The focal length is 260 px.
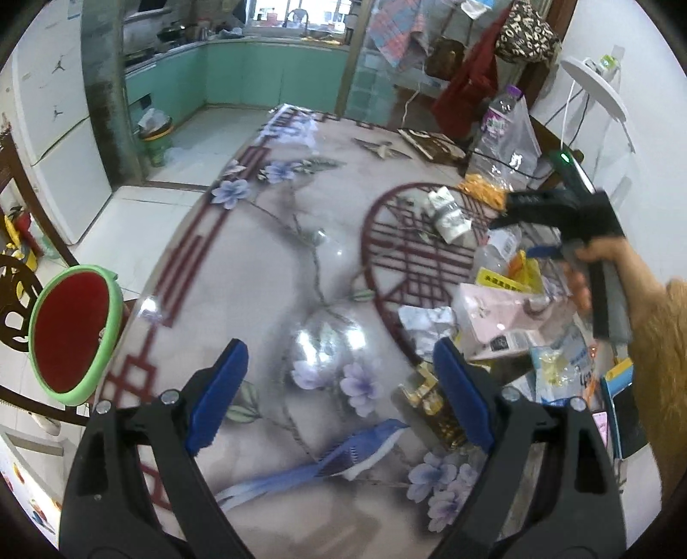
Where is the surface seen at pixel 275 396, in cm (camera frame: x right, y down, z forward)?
(-5.9, 11.2, 21.1)

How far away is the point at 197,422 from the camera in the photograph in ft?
0.207

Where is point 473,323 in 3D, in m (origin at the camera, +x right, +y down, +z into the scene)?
(0.114, 0.046, 0.207)

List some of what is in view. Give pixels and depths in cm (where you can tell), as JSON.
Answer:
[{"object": "red green-rimmed bin", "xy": [71, 333]}, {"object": "bench", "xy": [266, 275], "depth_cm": 28.3}]

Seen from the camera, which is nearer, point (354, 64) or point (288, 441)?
point (288, 441)

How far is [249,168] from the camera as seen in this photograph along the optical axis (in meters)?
0.390

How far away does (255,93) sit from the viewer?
6.767 feet

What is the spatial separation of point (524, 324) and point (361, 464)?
0.200 metres

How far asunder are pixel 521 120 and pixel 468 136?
69.5 centimetres

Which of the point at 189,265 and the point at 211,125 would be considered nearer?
the point at 189,265

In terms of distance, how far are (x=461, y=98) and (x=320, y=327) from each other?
1.020 metres

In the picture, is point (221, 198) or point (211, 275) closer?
point (211, 275)

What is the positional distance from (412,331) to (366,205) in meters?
0.212

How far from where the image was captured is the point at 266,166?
0.400 metres

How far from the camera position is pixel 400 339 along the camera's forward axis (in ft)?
0.888

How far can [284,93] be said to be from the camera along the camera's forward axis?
208.5cm

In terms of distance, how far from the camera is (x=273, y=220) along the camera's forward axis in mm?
333

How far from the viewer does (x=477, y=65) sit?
641 mm
